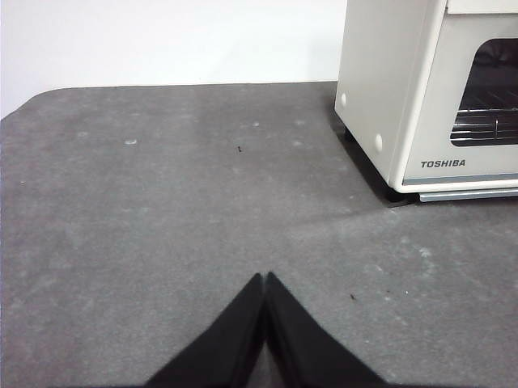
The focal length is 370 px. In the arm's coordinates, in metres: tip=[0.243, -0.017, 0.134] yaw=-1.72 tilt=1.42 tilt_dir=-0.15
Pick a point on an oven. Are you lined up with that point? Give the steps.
Oven: pixel (405, 90)
Spot straight below the gripper: below the image
Error right in the image ≈ 0.114 m
Error up in the image ≈ 0.214 m
Image right, in the arm's axes = (cos(yaw), sin(yaw)) = (cos(-1.72), sin(-1.72)) = (-0.149, -0.989)
Image up, in the arm's axes = (-sin(yaw), cos(yaw)) = (0.989, -0.149)
Move = error right × image right + error up × image up = 0.114 × (-0.149, -0.989) + 0.214 × (0.989, -0.149) = (0.195, -0.145) m
New position = tip + move = (0.243, -0.017) + (0.195, -0.145) = (0.438, -0.162) m
Distance to move = √(0.195² + (-0.145)²) = 0.243 m
Lined up (within 0.02 m)? 0.243 ≥ 0.02, so no
